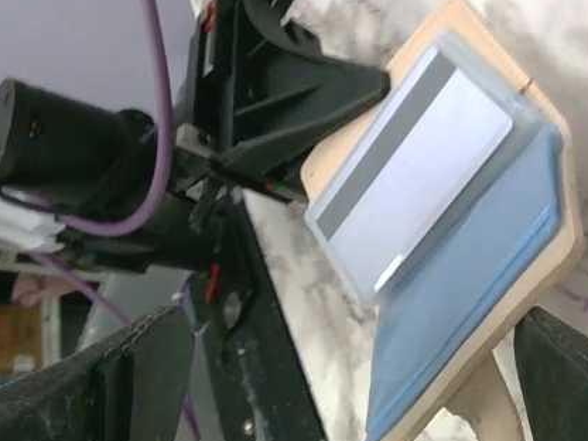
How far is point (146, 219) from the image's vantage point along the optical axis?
37.3 centimetres

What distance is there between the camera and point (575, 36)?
264mm

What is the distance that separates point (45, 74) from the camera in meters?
0.746

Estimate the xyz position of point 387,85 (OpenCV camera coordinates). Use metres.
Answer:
(0.039, -0.055, 0.248)

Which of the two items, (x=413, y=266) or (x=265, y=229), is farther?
(x=265, y=229)

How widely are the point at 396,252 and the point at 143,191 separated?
0.620 ft

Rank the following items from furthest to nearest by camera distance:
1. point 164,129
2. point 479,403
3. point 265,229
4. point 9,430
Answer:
point 265,229 → point 164,129 → point 479,403 → point 9,430

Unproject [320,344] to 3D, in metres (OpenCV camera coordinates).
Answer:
(0.018, 0.083, 0.410)

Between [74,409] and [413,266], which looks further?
[413,266]

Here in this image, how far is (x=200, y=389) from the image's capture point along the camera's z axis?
0.578 m

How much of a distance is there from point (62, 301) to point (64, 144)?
2.619 m

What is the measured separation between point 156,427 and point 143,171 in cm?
24.6

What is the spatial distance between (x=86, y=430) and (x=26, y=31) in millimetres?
704

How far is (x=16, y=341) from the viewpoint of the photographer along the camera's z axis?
2492 mm

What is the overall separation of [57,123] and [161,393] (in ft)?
0.752

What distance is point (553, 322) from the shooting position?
0.119 m

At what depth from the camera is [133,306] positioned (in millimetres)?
806

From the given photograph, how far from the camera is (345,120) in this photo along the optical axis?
0.865ft

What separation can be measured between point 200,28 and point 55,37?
1.519ft

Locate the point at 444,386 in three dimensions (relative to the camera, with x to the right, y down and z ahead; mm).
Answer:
(39, 43, 153)

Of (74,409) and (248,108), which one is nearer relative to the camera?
(74,409)

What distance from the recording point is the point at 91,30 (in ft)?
2.387

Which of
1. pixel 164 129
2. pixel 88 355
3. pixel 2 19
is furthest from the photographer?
pixel 2 19
